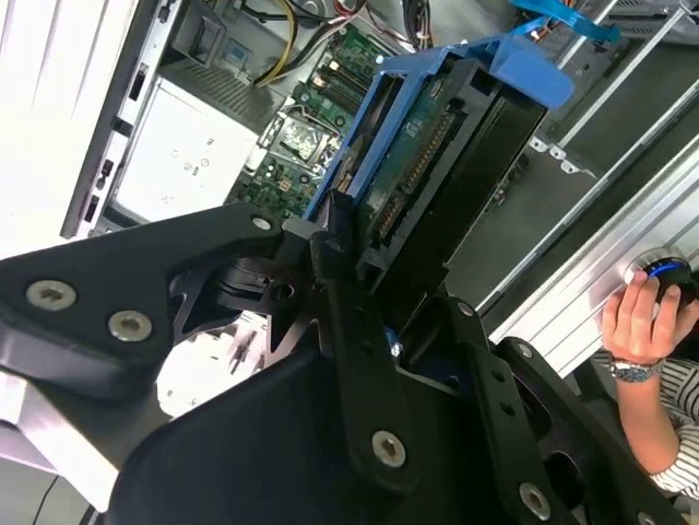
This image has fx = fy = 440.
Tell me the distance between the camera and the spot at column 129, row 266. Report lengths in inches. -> approx. 3.1 in
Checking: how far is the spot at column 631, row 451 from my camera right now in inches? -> approx. 29.3 in
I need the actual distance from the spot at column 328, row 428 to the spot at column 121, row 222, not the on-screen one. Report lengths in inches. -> approx. 13.7 in
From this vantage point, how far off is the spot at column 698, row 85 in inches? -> approx. 11.4 in
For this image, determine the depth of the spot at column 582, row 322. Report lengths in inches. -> approx. 23.7 in
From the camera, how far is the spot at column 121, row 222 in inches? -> approx. 14.0 in
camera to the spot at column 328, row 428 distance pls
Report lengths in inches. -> approx. 2.7 in
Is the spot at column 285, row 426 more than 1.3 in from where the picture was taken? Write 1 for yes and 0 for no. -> 1
